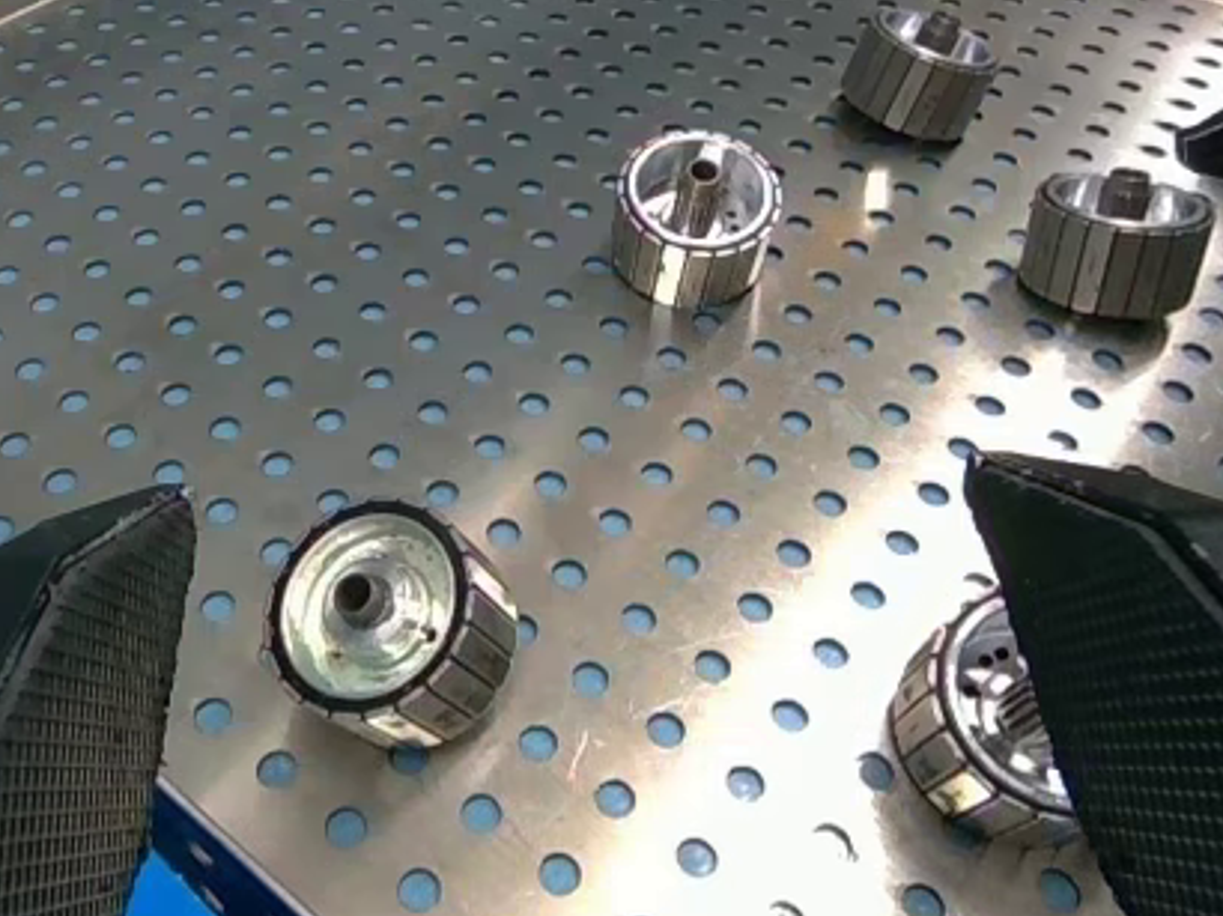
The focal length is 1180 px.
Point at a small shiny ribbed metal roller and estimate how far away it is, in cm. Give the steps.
Location: (1114, 243)
Opposite edges: (1098, 315), (1134, 170)
Size in pixels = sqrt((1134 - 1098)**2 + (315 - 170)**2) = 149 px
Real size ~ 3.5 cm
Distance = focal length * real size / size in pixels = 1180 * 3.5 / 149 = 27.7 cm
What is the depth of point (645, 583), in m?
0.220
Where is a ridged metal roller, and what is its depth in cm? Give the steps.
Location: (967, 729)
Opposite edges: (935, 629), (1005, 839)
Size in pixels = sqrt((1005 - 935)**2 + (839 - 629)**2) = 221 px
Real size ~ 3.3 cm
Distance = focal length * real size / size in pixels = 1180 * 3.3 / 221 = 17.6 cm
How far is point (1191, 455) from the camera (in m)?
0.245
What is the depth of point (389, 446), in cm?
24.2
